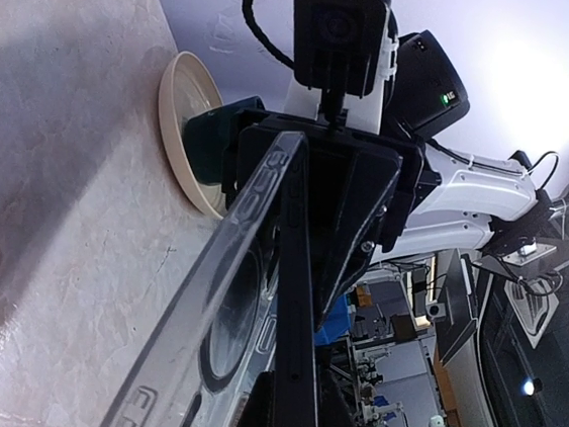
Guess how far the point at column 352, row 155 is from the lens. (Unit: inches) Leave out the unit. 6.3
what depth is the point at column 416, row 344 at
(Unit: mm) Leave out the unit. 3533
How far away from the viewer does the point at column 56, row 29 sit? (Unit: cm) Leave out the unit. 18.2
